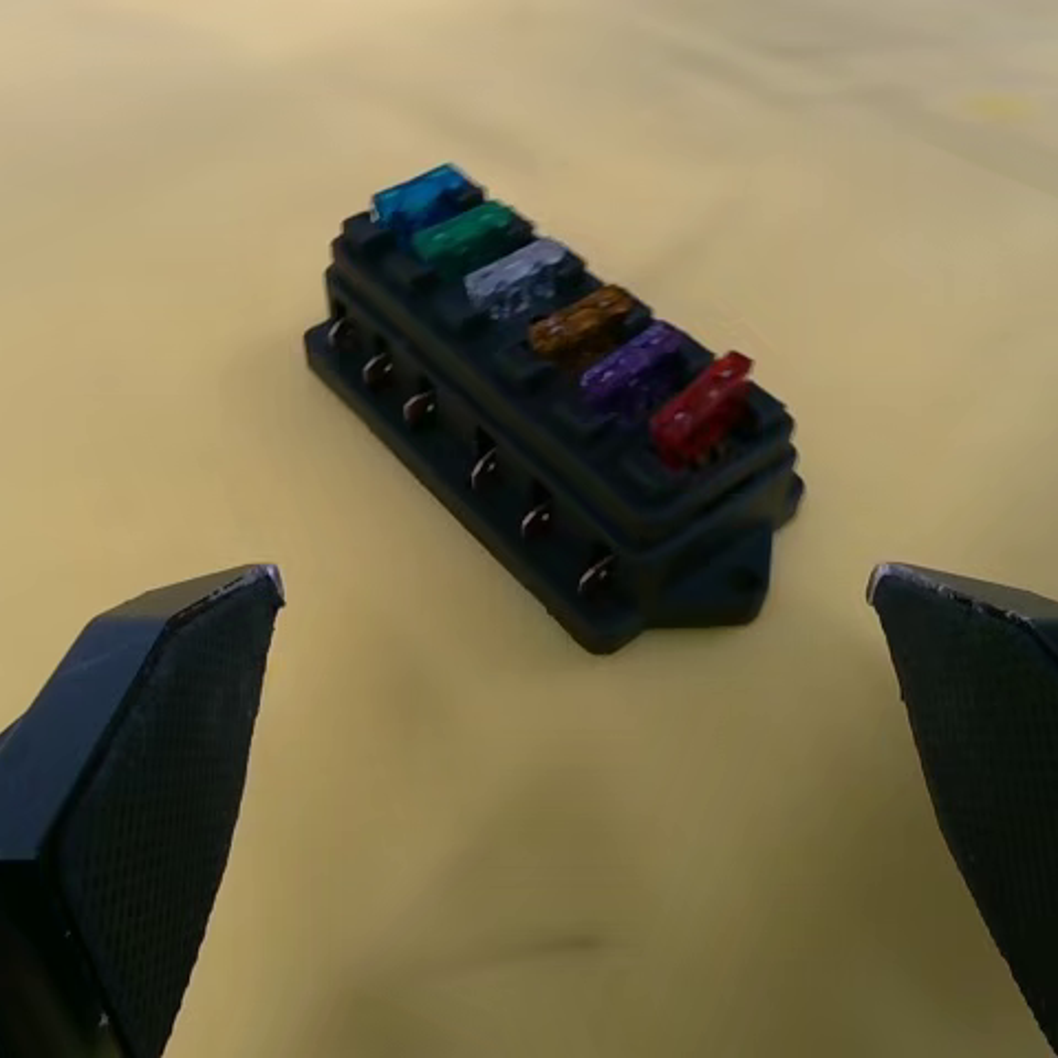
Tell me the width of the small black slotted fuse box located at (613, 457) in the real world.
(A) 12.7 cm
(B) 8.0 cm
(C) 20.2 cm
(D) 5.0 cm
D
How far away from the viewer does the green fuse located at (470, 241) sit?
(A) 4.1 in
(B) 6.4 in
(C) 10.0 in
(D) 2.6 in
B
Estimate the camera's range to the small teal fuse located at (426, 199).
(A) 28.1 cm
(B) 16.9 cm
B
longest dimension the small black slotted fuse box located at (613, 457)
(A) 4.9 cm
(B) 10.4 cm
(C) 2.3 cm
B
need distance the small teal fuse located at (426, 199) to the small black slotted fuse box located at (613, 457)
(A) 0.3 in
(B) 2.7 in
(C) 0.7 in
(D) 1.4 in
B
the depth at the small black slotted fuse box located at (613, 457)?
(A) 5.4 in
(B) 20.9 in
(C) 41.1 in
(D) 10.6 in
A
